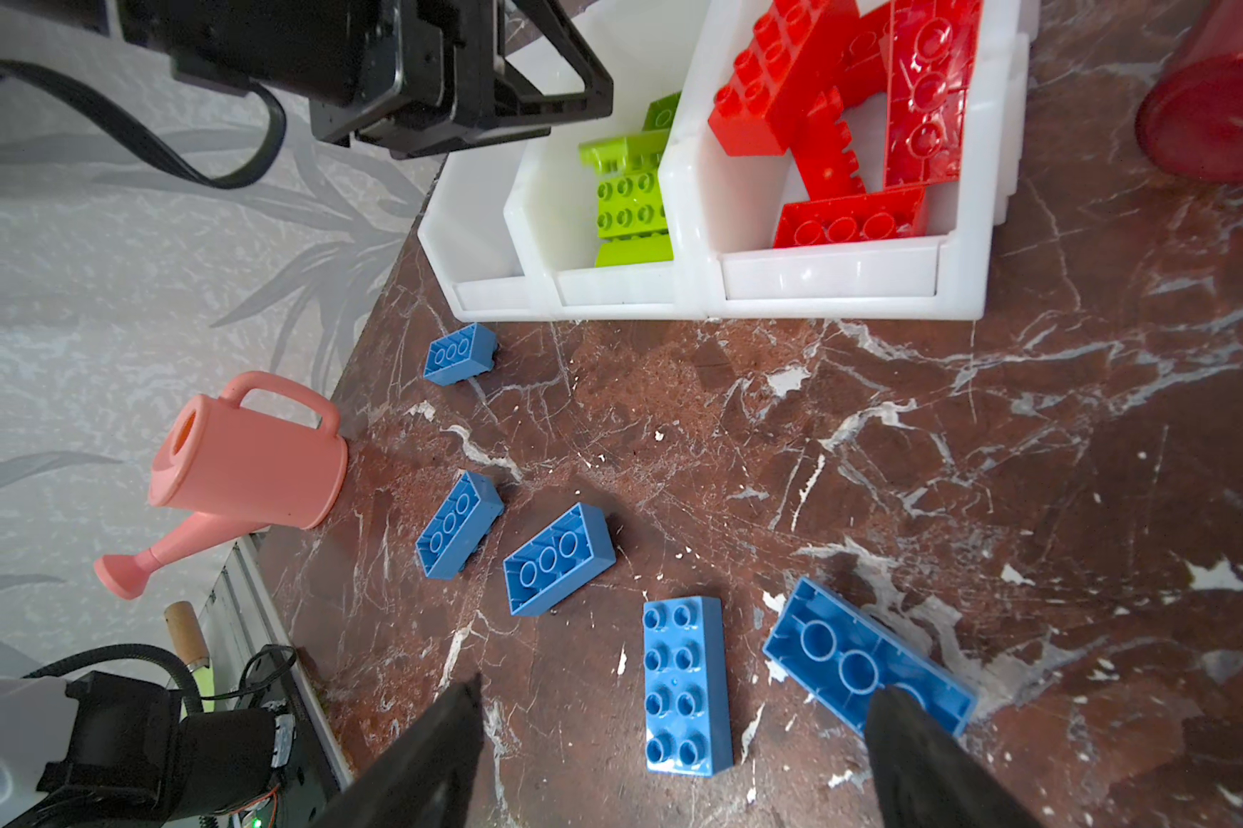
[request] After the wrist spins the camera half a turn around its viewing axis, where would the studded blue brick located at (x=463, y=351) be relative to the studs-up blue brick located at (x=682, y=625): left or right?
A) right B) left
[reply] A
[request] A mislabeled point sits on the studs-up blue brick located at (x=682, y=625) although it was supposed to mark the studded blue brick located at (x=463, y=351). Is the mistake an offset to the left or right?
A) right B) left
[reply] A
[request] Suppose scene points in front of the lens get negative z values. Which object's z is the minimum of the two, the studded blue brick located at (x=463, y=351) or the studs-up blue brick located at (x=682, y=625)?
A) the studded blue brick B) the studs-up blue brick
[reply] A
